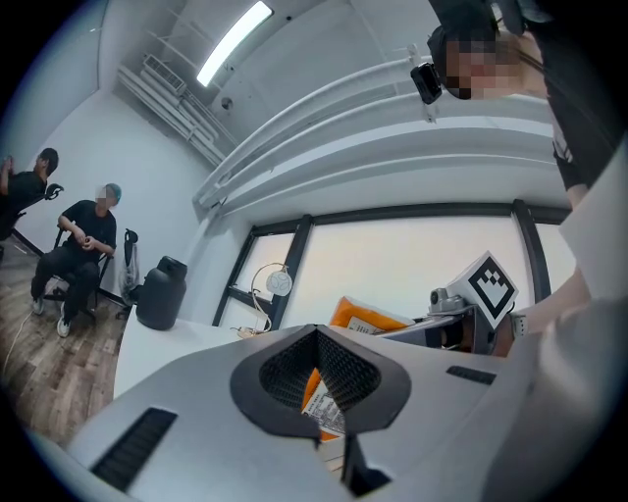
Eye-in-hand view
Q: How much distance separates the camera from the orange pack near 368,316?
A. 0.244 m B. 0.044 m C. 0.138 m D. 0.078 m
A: C. 0.138 m
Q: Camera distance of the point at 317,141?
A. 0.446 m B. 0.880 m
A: B. 0.880 m
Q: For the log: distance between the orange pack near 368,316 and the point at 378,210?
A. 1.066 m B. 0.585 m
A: A. 1.066 m
